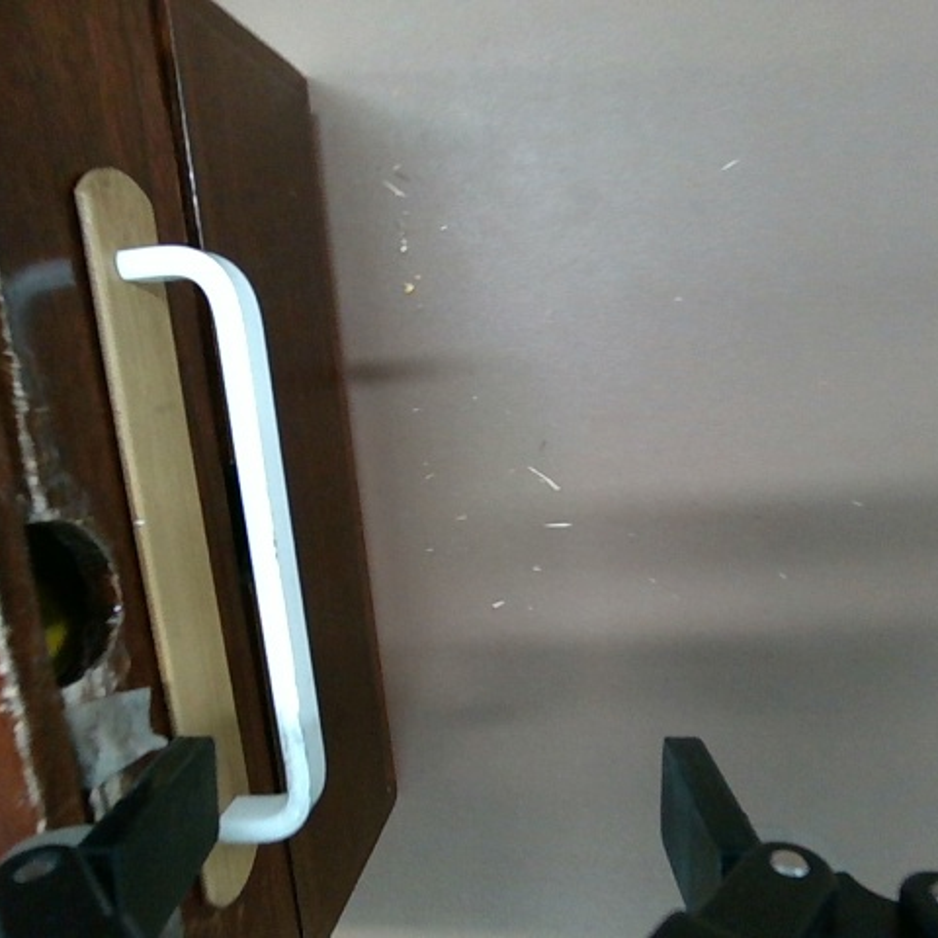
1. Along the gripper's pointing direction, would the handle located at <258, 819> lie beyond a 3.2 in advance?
nope
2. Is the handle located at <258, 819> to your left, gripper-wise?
yep
